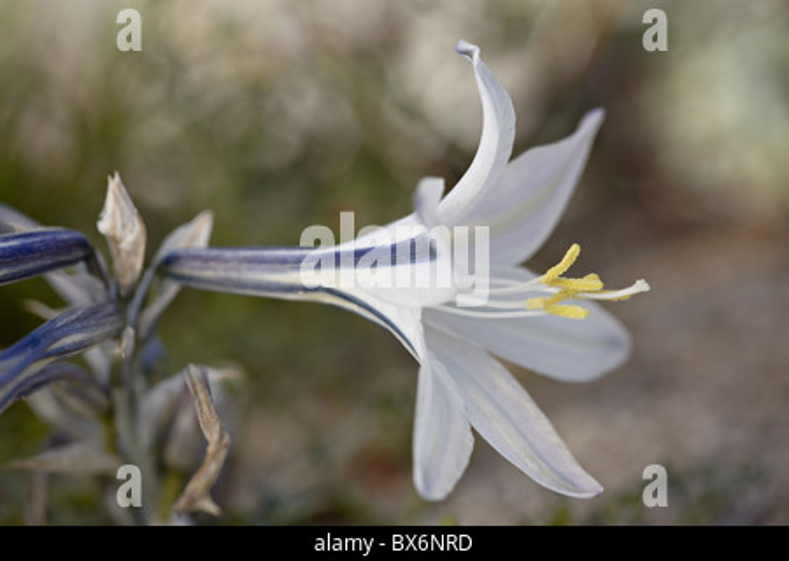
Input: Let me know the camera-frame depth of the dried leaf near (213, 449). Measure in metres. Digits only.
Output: 0.209
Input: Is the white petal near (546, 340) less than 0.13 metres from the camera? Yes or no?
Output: No.
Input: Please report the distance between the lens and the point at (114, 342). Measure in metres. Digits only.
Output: 0.223
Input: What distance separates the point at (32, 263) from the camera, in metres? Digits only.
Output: 0.212
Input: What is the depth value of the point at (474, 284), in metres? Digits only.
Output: 0.222
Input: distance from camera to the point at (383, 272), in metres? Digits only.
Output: 0.210
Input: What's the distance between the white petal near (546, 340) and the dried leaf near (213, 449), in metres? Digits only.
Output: 0.061
